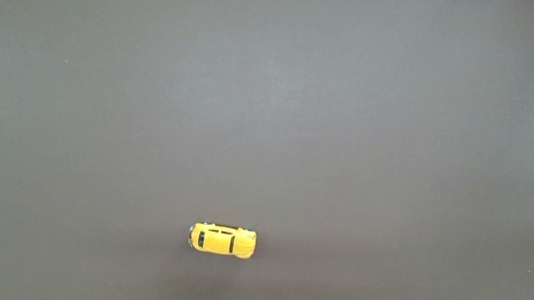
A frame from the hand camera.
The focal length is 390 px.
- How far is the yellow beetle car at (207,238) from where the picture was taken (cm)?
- That's 61.3 cm.
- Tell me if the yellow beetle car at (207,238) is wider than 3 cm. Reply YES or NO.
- YES
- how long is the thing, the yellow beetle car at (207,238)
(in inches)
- close to 4.2 in
